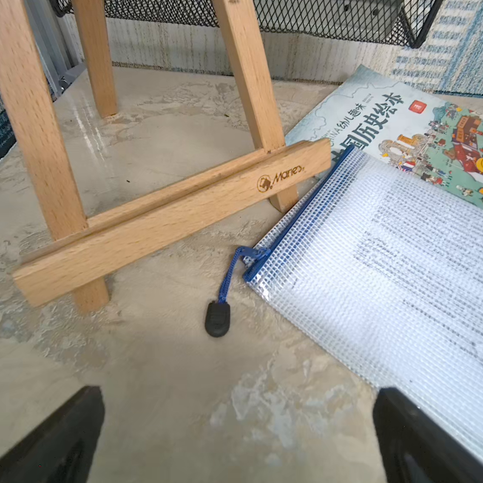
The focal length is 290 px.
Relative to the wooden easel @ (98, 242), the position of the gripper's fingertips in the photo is lower.
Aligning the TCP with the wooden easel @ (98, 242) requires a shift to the left.
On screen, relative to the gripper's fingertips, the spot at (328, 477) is lower.
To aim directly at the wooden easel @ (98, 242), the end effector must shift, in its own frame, up.
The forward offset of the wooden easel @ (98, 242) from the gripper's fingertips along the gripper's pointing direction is 57 millimetres.
